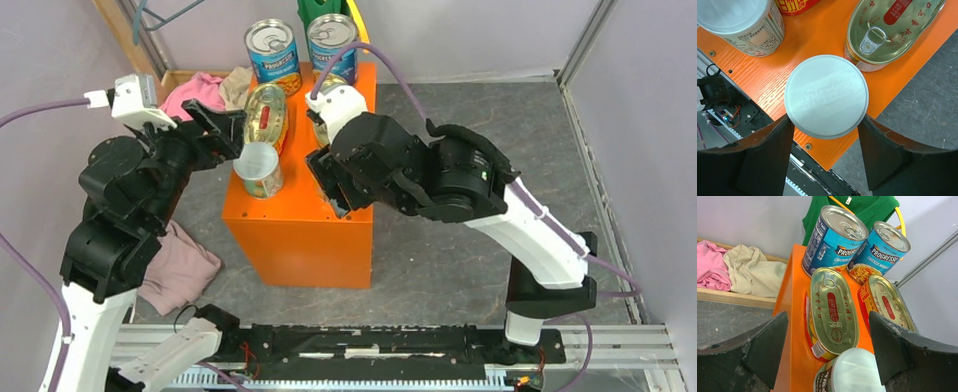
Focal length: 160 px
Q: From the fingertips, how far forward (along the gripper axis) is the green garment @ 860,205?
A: 0.343 m along the approach axis.
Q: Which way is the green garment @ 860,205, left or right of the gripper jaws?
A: Looks like right.
